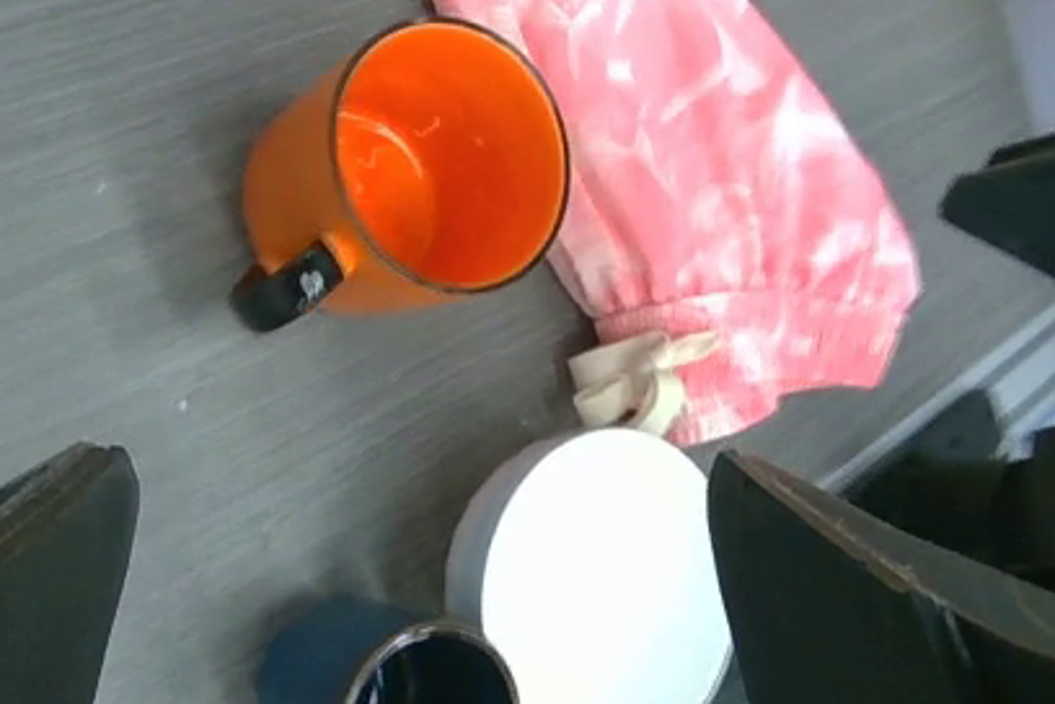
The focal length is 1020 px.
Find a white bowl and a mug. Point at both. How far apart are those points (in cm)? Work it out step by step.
White bowl: at (580, 565), depth ≈ 36.3 cm
Mug: at (407, 187), depth ≈ 39.3 cm
Offset in the image plane ≈ 15.3 cm
Depth offset = 39.3 - 36.3 = 3.0 cm
Total distance = sqrt(offset in the image plane^2 + depth offset^2) = sqrt(15.3^2 + 3.0^2) = 15.6 cm
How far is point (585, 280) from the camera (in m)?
0.42
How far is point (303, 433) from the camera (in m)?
0.37
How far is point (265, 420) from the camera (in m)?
0.36
